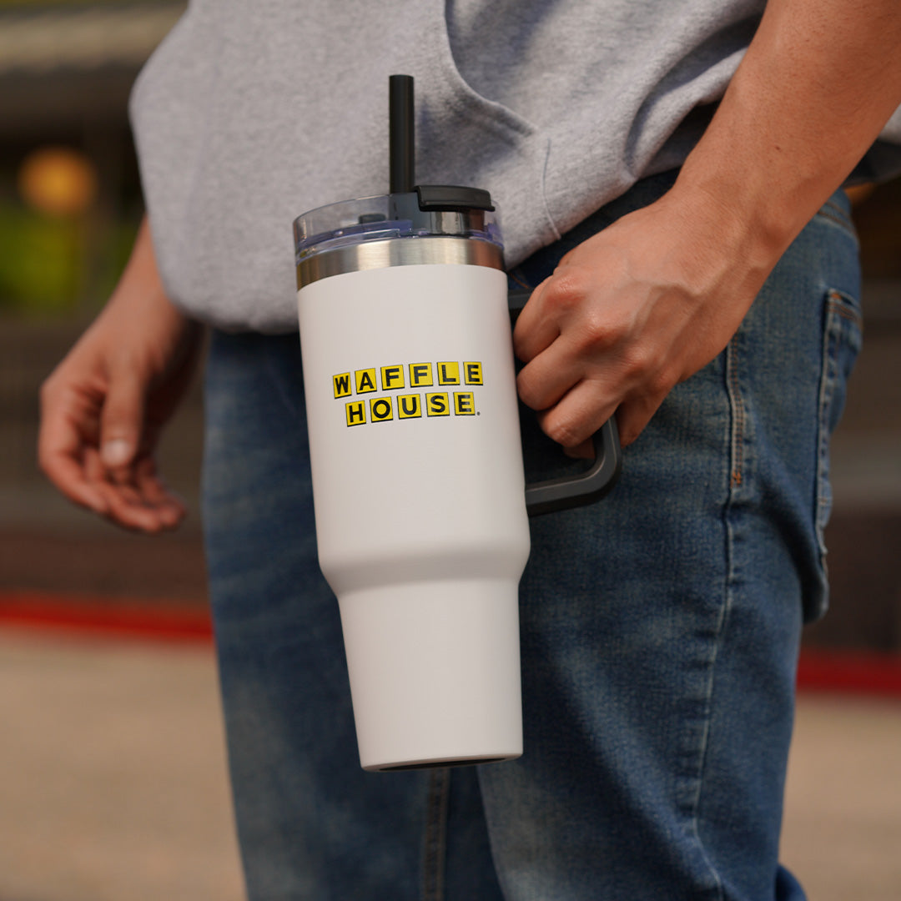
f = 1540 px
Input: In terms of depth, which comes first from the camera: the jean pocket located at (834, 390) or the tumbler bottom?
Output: the tumbler bottom
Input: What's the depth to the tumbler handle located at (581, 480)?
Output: roughly 71.8 cm
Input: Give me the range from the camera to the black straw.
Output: roughly 72.9 cm
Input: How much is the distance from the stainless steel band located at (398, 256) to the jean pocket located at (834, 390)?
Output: roughly 25.6 cm
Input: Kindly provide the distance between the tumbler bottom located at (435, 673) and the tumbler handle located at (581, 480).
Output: roughly 11.2 cm
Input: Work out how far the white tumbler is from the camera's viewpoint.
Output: roughly 68.9 cm
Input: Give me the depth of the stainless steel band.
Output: roughly 69.5 cm
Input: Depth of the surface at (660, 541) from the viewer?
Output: roughly 76.3 cm
